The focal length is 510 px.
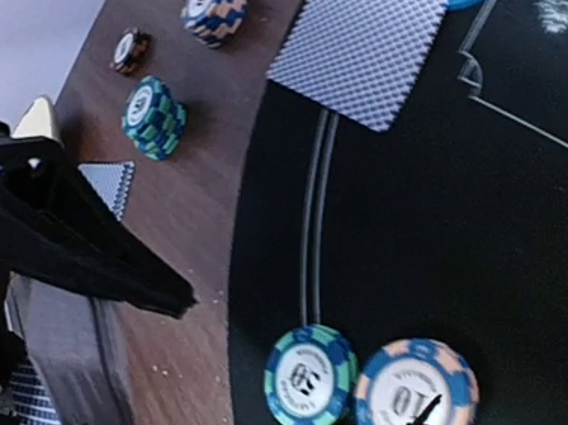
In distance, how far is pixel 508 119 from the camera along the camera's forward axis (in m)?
0.157

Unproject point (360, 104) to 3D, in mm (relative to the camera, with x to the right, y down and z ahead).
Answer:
(31, -43, 203)

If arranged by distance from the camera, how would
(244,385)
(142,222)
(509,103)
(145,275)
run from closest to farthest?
(145,275) → (509,103) → (244,385) → (142,222)

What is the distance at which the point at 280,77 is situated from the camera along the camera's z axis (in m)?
0.243

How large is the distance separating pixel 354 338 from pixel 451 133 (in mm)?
80

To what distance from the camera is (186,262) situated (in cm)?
26.6

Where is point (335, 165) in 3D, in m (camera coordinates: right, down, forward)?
(0.021, -0.019, 0.208)

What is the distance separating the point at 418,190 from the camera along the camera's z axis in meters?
0.177

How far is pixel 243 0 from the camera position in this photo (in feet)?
0.949

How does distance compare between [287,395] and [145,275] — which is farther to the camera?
[287,395]

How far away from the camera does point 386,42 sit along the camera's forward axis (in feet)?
0.660

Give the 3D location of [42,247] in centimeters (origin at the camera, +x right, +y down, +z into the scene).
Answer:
(-6.0, 0.9, 11.8)

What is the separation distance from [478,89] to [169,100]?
0.188 meters

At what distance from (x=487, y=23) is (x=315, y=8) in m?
0.096

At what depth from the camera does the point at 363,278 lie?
0.603 feet

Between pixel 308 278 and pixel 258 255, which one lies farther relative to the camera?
pixel 258 255

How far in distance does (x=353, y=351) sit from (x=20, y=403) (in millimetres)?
117

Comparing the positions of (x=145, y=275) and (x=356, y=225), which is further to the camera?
(x=356, y=225)

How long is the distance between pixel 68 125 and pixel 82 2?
179 millimetres

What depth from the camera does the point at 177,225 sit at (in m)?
0.281

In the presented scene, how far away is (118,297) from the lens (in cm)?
12.8

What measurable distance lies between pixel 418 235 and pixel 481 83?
5.8cm

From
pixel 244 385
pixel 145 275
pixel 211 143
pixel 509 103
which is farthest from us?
pixel 211 143
